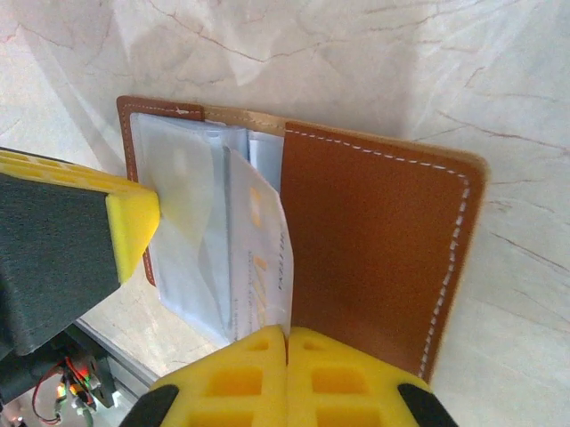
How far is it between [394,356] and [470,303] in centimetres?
2.7

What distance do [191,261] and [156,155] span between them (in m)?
0.05

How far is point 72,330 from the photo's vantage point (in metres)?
0.33

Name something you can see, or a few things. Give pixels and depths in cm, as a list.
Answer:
- credit card [260, 266]: 11.1 cm
- brown leather cover [374, 259]: 9.8 cm

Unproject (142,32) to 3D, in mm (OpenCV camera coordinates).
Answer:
(-56, -75, 142)

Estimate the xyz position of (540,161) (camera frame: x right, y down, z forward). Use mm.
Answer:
(58, -12, 77)

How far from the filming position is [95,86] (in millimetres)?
177

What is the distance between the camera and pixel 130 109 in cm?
15.9

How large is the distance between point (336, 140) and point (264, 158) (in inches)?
1.23

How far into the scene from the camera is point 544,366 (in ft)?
0.30

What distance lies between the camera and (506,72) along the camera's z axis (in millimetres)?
76

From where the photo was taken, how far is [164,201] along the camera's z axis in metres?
0.15

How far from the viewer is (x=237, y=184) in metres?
0.12

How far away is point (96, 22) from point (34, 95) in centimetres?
10.0

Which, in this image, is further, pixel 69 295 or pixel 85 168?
pixel 85 168

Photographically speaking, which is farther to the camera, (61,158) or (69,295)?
(61,158)

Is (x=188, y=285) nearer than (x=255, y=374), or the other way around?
(x=255, y=374)

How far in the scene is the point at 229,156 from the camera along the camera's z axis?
0.12 metres
